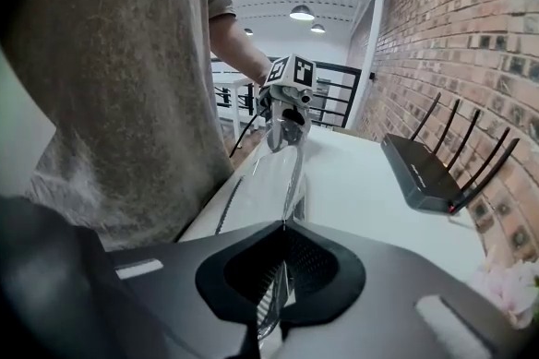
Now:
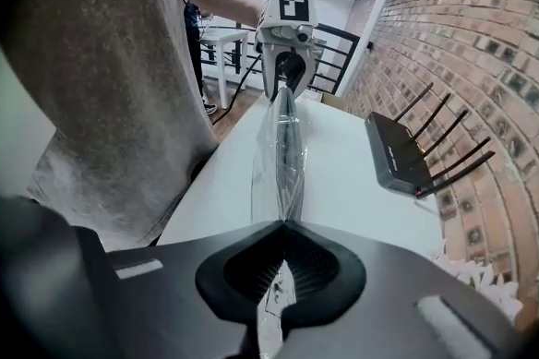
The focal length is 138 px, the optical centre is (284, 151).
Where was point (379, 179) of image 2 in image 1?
[408, 200]
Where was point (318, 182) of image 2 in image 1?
[345, 210]
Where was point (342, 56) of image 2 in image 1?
[348, 90]
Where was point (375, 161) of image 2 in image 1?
[399, 182]
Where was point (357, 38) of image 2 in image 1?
[359, 71]
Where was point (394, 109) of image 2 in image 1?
[407, 131]
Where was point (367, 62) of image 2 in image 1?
[372, 92]
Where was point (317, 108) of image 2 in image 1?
[329, 137]
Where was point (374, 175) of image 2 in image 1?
[401, 197]
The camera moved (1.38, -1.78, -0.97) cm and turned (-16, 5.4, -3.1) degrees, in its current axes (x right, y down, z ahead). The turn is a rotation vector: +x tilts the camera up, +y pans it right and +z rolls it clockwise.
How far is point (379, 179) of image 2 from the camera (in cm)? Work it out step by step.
Same point in image 1: (408, 200)
Lens distortion: too large to triangulate
Depth: about 27.5 cm
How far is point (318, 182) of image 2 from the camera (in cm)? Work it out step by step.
Same point in image 1: (345, 210)
Lens distortion: too large to triangulate
Depth: about 26.0 cm
